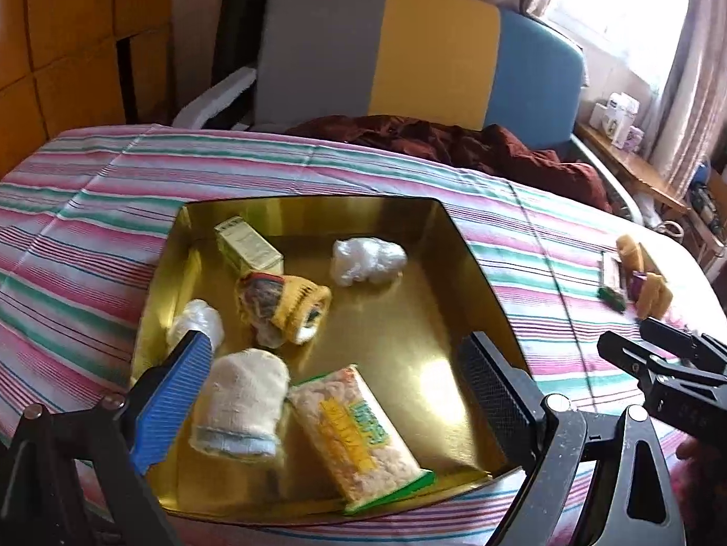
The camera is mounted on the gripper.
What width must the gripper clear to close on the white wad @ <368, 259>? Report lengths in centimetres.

For the white wad @ <368, 259>, the width is 4 centimetres.

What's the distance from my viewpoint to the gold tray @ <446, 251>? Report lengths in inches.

The gold tray @ <446, 251> appears at a camera distance of 13 inches.

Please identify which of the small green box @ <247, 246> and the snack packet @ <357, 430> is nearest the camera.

Measured from the camera, the closer of the small green box @ <247, 246> and the snack packet @ <357, 430> is the snack packet.

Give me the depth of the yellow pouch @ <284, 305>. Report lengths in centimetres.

The distance from the camera to the yellow pouch @ <284, 305> is 23 centimetres.

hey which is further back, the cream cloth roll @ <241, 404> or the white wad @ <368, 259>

Between the cream cloth roll @ <241, 404> and the white wad @ <368, 259>, the one lying at greater depth is the white wad.

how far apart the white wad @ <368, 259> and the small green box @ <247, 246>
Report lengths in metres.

Straight-line distance, the white wad @ <368, 259> to the small green box @ <247, 246>: 0.11 metres.

